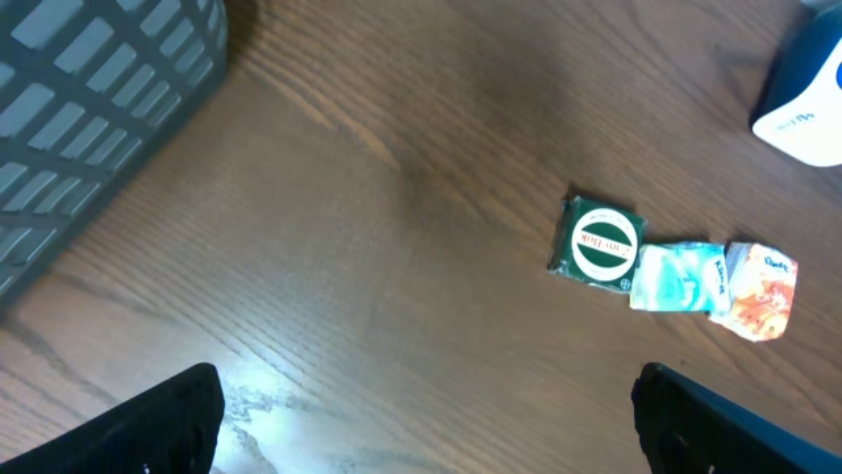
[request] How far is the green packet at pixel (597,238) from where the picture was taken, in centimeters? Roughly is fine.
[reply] It's 33 centimeters away.
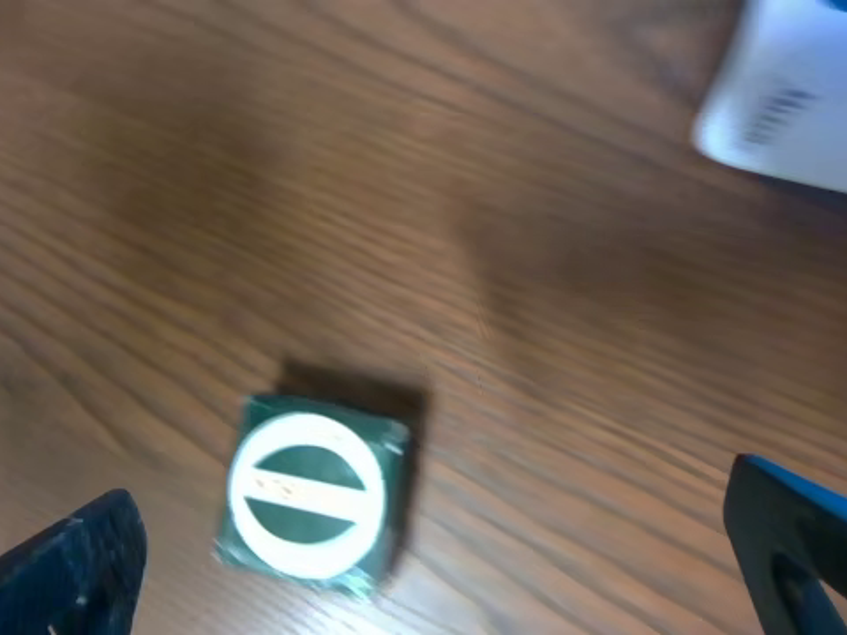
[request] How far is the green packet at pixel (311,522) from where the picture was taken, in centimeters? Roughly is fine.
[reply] It's 20 centimeters away.
